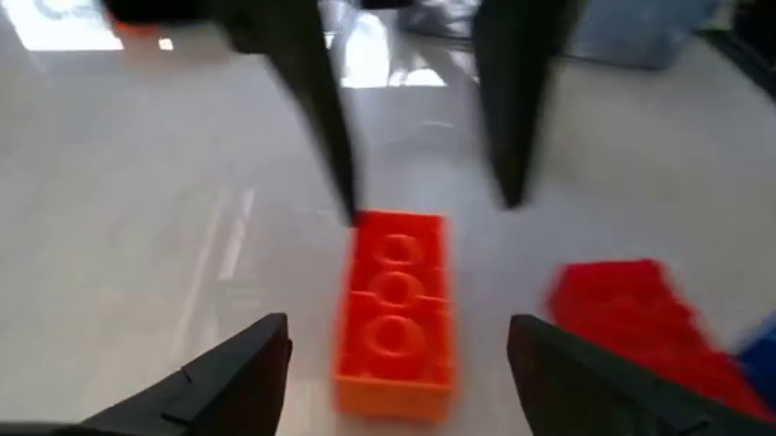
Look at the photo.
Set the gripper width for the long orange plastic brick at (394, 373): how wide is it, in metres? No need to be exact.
About 0.03 metres
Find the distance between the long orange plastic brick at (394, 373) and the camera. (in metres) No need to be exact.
About 0.11 metres
